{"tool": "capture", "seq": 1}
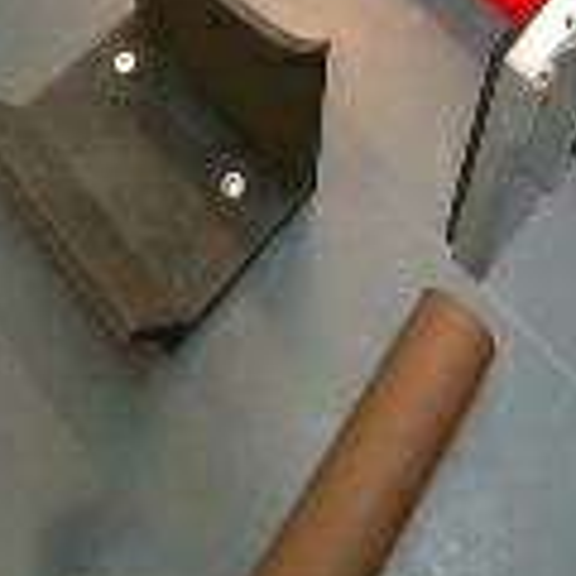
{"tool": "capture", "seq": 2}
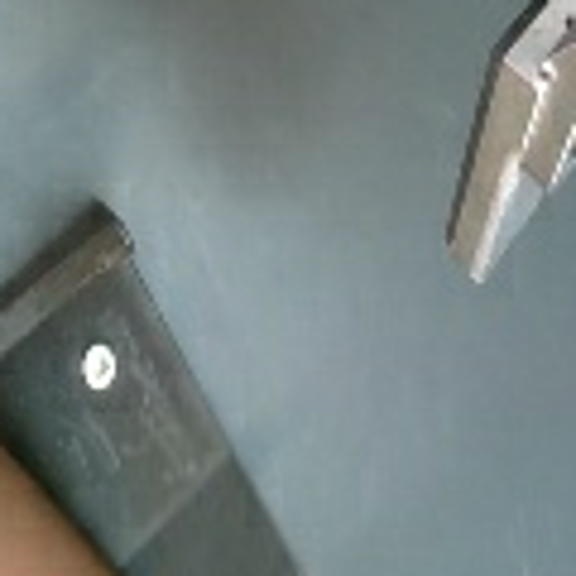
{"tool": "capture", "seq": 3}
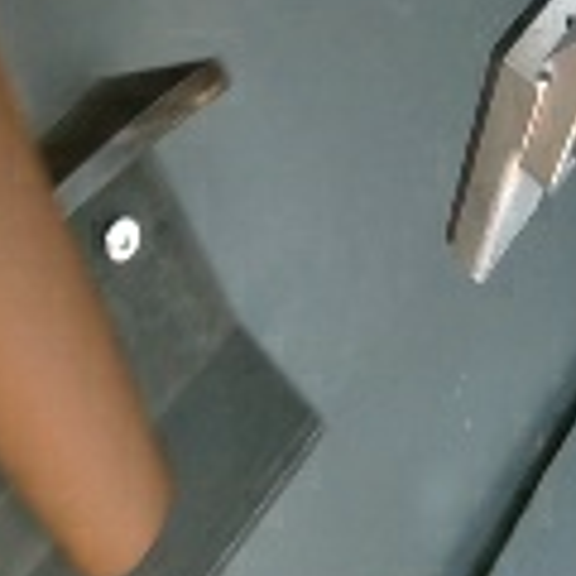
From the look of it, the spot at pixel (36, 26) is 9 in from the camera.
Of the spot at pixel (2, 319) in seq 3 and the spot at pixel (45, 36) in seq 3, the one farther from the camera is the spot at pixel (45, 36) in seq 3.
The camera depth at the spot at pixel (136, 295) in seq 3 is 9 in.
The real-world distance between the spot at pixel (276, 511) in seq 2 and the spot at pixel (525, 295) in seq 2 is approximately 4 in.
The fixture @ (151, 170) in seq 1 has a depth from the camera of 13 in.
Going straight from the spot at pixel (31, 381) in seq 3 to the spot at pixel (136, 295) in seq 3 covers 3 in.
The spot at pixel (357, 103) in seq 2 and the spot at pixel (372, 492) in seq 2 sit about 4 in from each other.
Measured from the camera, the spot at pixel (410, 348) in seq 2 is 11 in away.
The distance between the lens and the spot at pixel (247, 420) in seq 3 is 10 in.
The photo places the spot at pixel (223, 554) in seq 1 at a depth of 11 in.
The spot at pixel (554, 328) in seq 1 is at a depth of 13 in.
